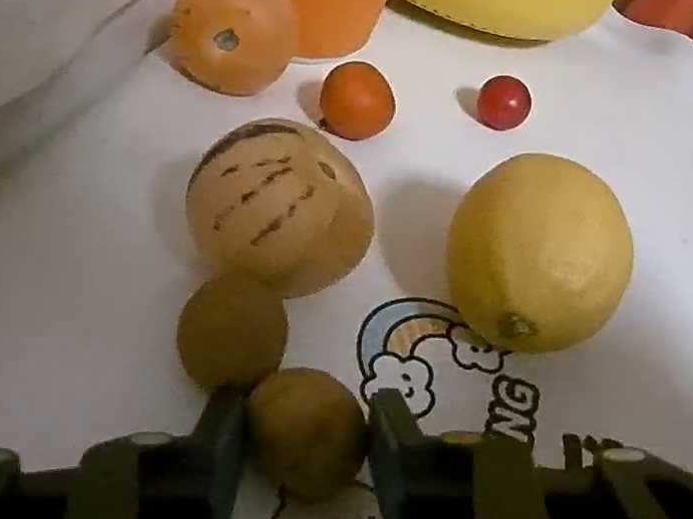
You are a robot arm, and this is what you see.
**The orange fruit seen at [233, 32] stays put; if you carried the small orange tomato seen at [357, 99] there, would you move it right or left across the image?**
left

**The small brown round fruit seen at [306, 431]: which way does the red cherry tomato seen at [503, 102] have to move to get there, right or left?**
left

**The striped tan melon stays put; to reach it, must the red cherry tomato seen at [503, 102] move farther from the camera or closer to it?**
closer

